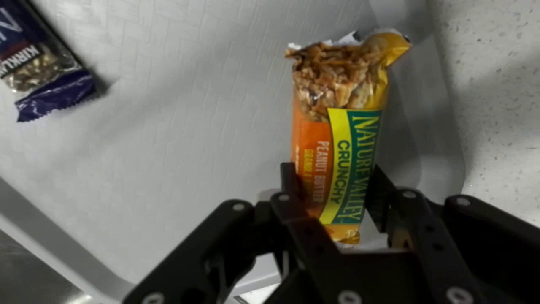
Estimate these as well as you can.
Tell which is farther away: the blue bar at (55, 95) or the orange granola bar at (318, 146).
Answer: the blue bar
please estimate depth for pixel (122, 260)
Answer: 0.260 meters
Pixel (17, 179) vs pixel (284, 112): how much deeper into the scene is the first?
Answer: 0.031 meters
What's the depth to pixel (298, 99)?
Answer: 0.135 meters
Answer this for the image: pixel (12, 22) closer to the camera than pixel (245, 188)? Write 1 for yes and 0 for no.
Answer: 1
